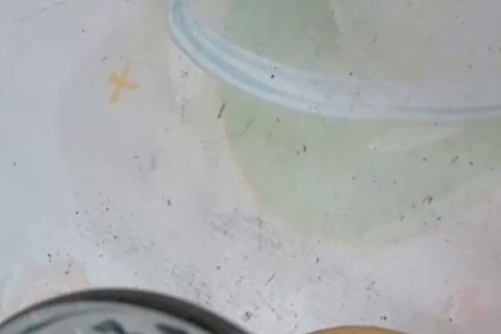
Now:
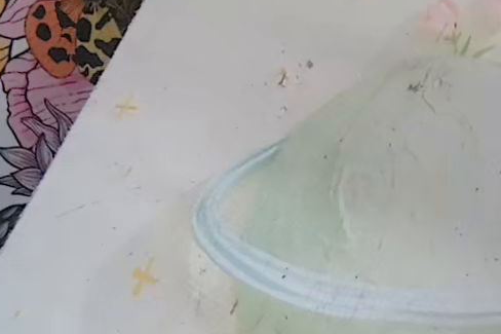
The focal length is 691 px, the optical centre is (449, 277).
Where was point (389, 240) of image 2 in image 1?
[385, 33]
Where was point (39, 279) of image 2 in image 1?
[9, 89]
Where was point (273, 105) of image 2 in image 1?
out of view
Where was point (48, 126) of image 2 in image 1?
out of view
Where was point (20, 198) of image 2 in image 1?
out of view
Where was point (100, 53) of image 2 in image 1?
out of view
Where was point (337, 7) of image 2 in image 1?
out of view
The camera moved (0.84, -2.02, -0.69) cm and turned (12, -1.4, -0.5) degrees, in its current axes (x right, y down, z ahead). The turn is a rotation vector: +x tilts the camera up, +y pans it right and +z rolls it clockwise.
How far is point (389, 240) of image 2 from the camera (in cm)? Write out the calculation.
In image 1: (385, 33)
Lens distortion: small, but non-square pixels can throw off triangulation
Estimated depth: about 34.6 cm
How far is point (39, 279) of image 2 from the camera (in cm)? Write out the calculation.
In image 1: (9, 89)
Lens distortion: small, but non-square pixels can throw off triangulation
Estimated depth: about 46.1 cm
